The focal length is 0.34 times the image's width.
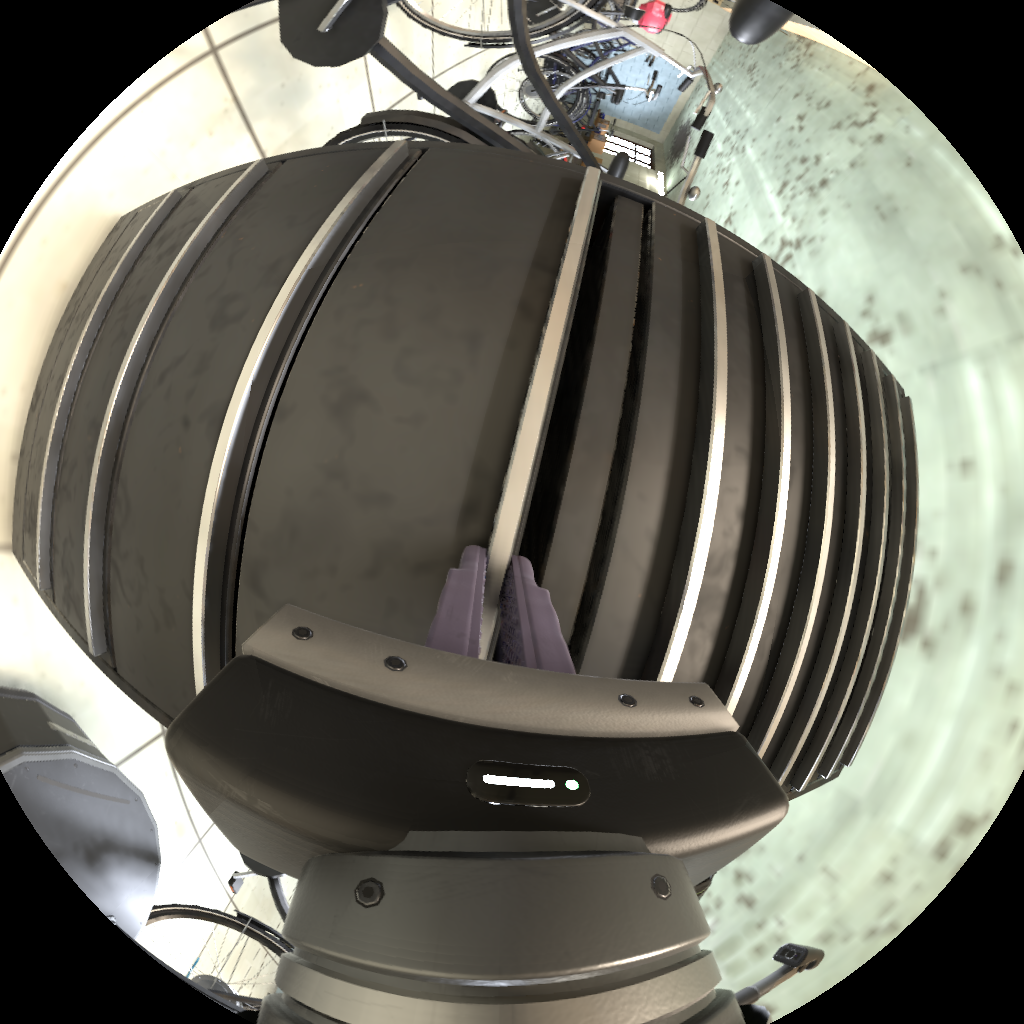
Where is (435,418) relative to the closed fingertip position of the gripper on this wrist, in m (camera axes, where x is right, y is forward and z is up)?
(-0.034, 0.006, 0.085)

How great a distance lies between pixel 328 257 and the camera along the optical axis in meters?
0.181

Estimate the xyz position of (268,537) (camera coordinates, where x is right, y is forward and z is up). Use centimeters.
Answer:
(-14.9, 17.5, -1.6)

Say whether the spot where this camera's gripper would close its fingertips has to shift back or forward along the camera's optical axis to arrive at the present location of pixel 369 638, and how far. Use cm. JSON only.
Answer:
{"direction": "back", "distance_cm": 11.7}

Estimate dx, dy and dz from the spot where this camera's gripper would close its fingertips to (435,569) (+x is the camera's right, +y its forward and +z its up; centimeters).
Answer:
(-3.2, 0.3, 0.0)

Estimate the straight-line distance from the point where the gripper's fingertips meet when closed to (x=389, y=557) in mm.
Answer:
59

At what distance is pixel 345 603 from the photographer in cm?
18.0

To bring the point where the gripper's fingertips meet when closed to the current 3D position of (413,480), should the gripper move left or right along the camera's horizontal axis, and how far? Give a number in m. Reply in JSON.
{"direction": "left", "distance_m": 0.045}

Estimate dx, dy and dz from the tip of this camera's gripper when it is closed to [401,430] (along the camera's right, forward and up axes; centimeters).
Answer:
(-5.3, 0.3, 7.8)

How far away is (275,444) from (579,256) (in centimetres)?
22.8

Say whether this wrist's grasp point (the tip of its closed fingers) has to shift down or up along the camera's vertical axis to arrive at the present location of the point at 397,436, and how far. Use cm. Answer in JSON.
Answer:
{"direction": "up", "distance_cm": 7.5}

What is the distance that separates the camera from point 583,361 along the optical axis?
0.228m

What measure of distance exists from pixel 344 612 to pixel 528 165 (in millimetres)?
394

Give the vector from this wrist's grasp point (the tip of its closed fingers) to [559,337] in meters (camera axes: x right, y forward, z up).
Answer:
(0.037, -0.007, 0.130)

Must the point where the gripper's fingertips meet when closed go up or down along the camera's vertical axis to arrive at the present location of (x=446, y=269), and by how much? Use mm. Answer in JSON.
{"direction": "up", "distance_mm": 196}

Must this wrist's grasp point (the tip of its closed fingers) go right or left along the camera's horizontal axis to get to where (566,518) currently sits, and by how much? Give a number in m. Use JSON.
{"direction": "right", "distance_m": 0.043}

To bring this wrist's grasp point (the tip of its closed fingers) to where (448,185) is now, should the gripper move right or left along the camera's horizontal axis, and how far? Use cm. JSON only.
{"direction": "left", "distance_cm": 4.3}

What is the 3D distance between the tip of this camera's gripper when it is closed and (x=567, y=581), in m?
0.051

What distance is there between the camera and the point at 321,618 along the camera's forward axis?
6.6 cm

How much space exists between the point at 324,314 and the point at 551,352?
0.507 feet
